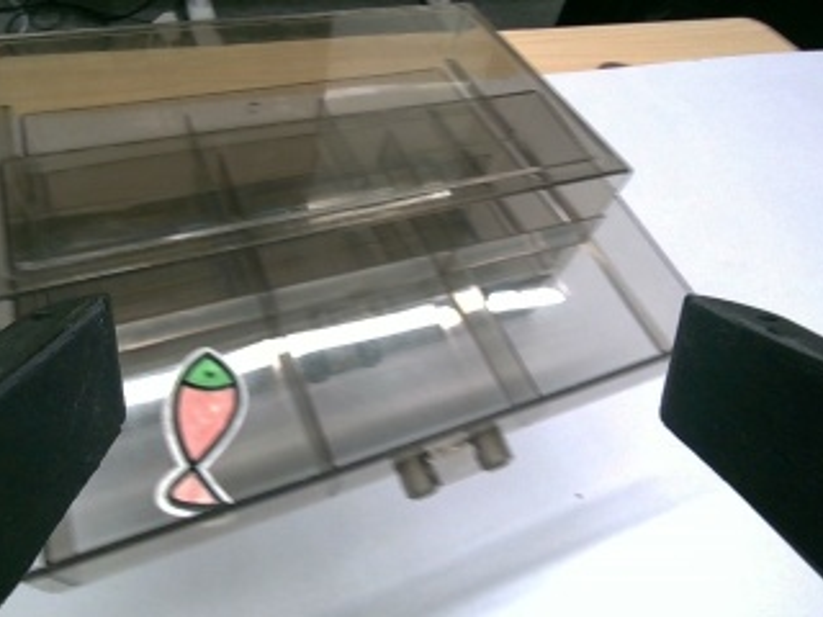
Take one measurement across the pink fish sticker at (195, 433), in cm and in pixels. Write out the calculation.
Physical size ≈ 2.0 cm
Edges: (165, 428), (231, 439)
Size in pixels = √((231 - 165)² + (439 - 428)²) = 67 px
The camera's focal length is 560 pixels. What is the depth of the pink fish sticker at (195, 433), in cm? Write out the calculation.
Distance from the camera = focal length × physical size / size in pixels = 560 × 2.0 / 67 = 16.7 cm
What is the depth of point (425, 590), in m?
0.222
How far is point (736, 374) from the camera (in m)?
0.080
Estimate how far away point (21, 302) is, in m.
0.156
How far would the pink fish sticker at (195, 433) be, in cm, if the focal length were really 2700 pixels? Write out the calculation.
Distance from the camera = focal length × physical size / size in pixels = 2700 × 2.0 / 67 = 80.6 cm
